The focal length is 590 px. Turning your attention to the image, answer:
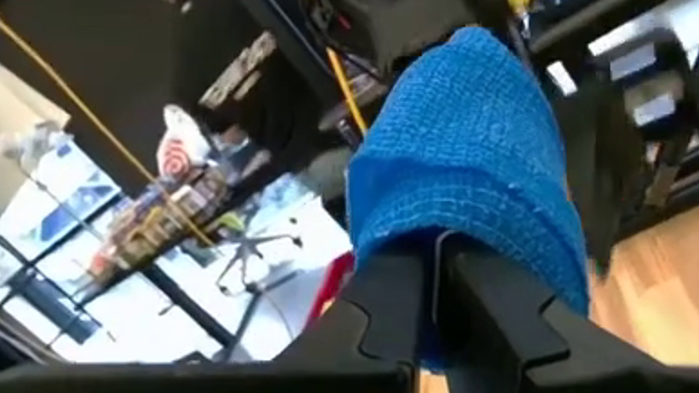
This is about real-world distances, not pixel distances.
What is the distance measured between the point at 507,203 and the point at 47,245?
15.606 feet

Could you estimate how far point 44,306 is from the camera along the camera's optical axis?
14.780 ft

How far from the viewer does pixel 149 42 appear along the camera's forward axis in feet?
11.46

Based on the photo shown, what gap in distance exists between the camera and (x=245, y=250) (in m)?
3.99

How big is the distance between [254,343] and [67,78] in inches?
79.14

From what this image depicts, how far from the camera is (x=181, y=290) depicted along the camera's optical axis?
3347 millimetres

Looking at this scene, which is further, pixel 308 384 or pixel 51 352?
pixel 51 352

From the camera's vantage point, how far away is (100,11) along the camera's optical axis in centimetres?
344.4

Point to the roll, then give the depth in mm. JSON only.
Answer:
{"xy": [464, 160], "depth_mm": 108}

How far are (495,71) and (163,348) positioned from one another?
13.703 feet

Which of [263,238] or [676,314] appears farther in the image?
[263,238]

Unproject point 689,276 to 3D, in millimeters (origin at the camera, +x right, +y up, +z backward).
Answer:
(333, -78, -565)

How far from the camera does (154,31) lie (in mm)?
3463

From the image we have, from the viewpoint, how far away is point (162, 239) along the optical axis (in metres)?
2.53

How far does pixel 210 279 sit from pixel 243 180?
6.361 ft

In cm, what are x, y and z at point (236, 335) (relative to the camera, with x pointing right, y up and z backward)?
(-65.3, -80.2, -347.5)

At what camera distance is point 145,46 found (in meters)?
3.51

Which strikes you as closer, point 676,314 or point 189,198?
point 676,314
